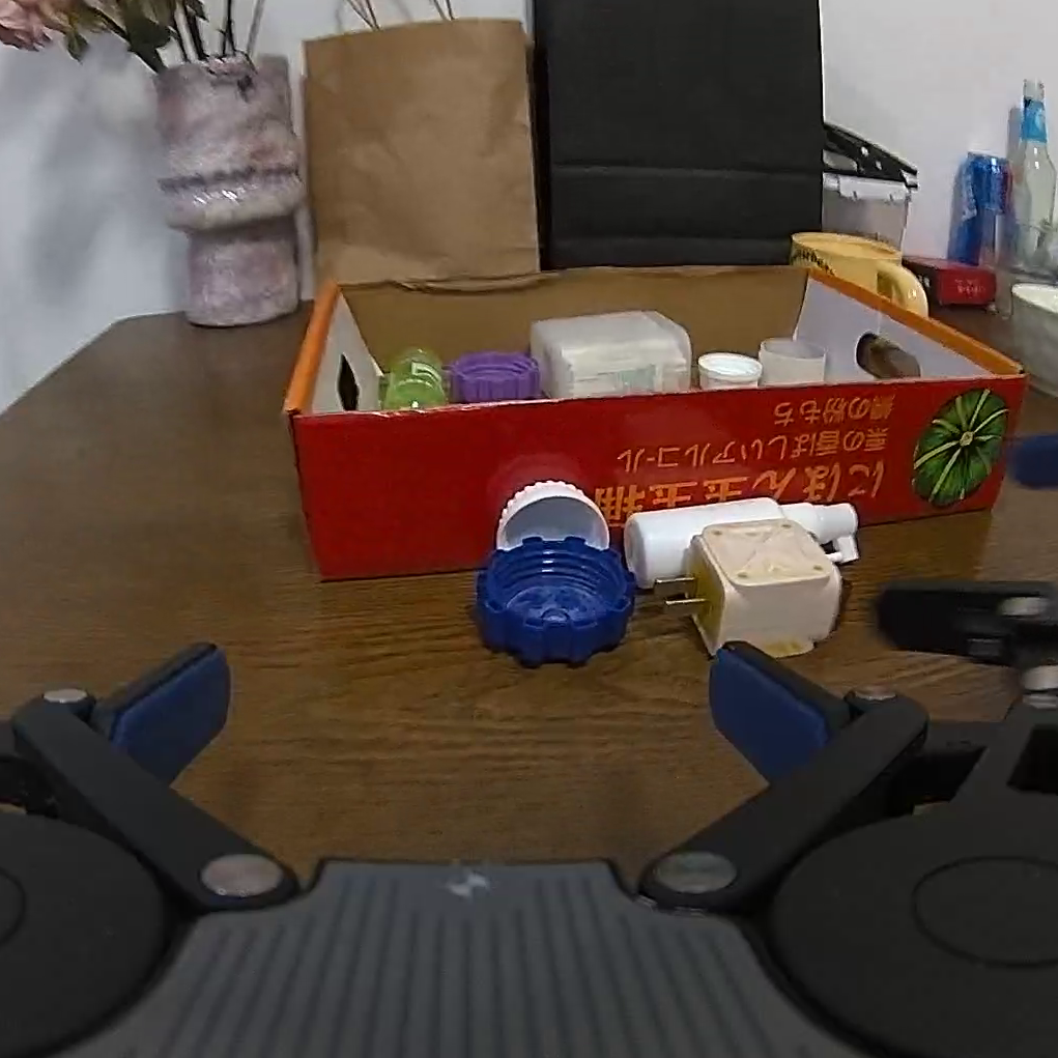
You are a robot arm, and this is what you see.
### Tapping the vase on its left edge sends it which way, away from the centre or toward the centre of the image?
Toward the centre.

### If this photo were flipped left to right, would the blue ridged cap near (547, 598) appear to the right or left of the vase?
Left.

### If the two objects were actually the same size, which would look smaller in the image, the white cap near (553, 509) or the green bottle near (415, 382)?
The green bottle.

